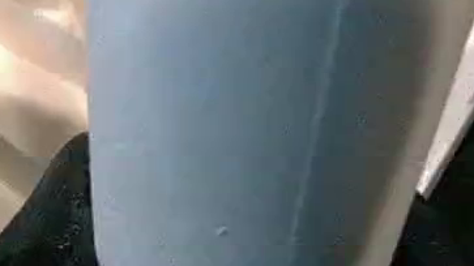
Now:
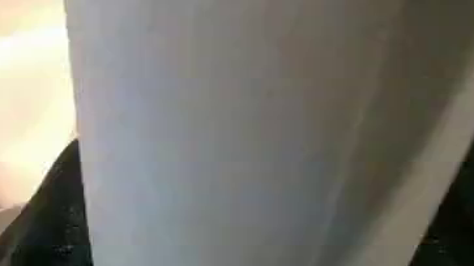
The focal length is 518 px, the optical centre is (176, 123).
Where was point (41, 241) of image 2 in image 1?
on the gripper
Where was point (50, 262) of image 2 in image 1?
on the gripper
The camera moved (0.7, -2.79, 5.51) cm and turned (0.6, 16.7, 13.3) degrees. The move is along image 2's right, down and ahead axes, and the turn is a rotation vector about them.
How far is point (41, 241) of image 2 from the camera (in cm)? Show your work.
Match in image 1: it moves with the camera, so can't triangulate
Depth ≈ 7.1 cm
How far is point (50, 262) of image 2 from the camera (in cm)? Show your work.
Match in image 1: it moves with the camera, so can't triangulate
Depth ≈ 6.8 cm
